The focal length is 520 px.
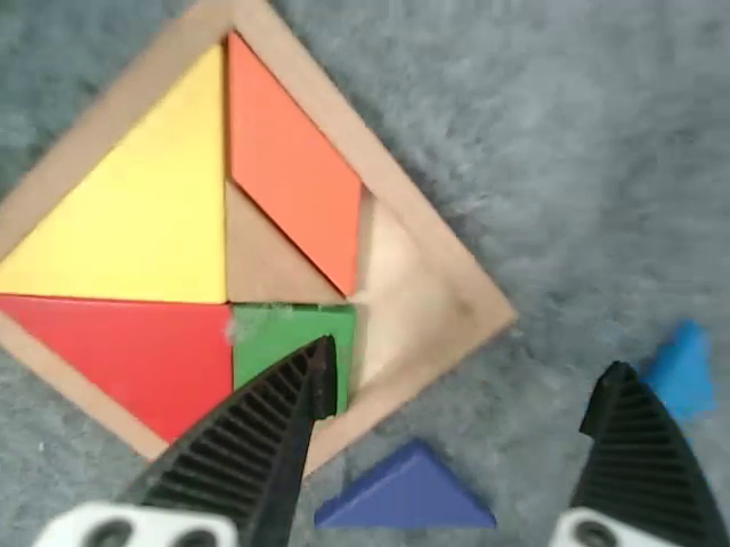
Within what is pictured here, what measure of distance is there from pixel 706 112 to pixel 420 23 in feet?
0.311

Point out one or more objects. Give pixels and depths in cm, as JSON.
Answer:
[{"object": "wood-coloured triangle", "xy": [268, 256], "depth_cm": 16.2}, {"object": "yellow triangle", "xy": [148, 228], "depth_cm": 15.5}, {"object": "pale corner strip", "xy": [399, 285], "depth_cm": 17.0}, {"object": "dark blue triangle", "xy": [404, 496], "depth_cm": 19.1}, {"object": "orange parallelogram", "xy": [292, 172], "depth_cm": 15.3}, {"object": "red triangle", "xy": [126, 348], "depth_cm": 16.4}]

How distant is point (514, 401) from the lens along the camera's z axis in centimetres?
19.0

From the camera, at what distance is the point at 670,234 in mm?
174

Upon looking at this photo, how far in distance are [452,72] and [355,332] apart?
8.7cm

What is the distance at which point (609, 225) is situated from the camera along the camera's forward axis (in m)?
0.172

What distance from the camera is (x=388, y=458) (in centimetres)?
19.2

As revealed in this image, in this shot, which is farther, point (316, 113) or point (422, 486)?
point (422, 486)

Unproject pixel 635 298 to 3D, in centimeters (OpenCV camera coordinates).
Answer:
(9.6, 1.1, 18.1)

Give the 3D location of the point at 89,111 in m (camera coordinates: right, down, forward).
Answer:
(-0.076, -0.044, 0.147)

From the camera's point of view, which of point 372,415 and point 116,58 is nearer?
point 116,58

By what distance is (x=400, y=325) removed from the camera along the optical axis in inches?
6.83

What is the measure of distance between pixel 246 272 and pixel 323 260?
0.024m

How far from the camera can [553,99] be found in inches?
6.23

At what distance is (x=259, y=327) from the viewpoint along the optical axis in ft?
0.542

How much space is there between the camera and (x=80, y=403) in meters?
0.171

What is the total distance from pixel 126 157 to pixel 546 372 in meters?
0.156
